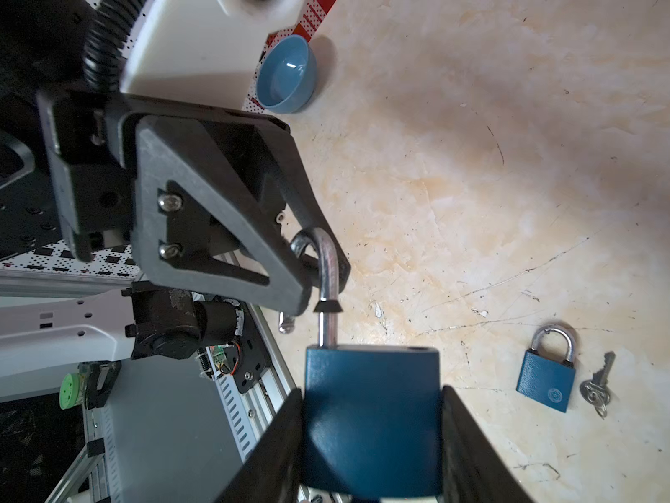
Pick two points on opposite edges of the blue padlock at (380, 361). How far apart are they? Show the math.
True span ≈ 4.1 cm
Edge pixels: (305, 365), (439, 359)
Span in pixels = √((439 − 305)² + (365 − 359)²) = 134 px
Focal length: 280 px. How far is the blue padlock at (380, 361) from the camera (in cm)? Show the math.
Depth = focal length × true span / span in pixels = 280 × 4.1 / 134 = 8.6 cm
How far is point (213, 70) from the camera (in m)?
0.12
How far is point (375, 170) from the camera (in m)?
0.38
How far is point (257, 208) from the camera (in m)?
0.10
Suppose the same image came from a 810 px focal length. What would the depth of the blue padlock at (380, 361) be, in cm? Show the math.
Depth = focal length × true span / span in pixels = 810 × 4.1 / 134 = 24.8 cm
